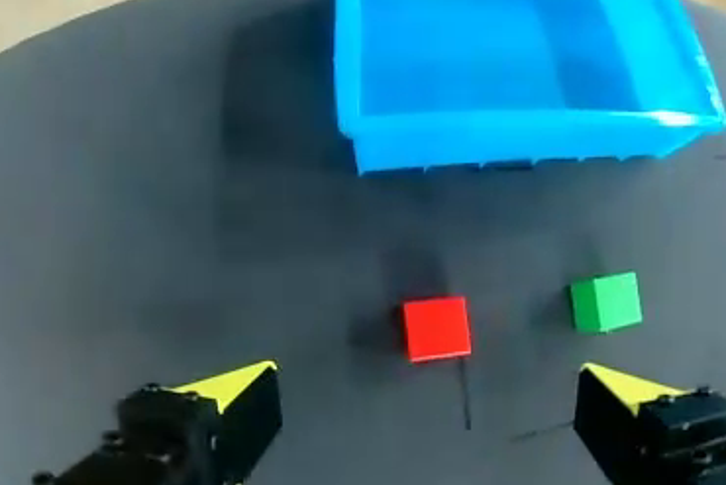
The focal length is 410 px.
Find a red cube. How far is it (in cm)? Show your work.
Position in the image: (436, 328)
Endpoints: (402, 333), (470, 325)
Size in the image = √((470 - 402)² + (333 - 325)²) = 68 px
Physical size ≈ 3.4 cm
Depth = focal length × physical size / size in the image = 410 × 3.4 / 68 = 20.5 cm
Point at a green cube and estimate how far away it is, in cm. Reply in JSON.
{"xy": [605, 301], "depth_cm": 20.8}
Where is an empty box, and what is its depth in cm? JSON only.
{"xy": [507, 36], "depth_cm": 27.3}
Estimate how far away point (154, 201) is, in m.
0.22
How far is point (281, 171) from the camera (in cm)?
23.5
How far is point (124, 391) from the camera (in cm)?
18.5
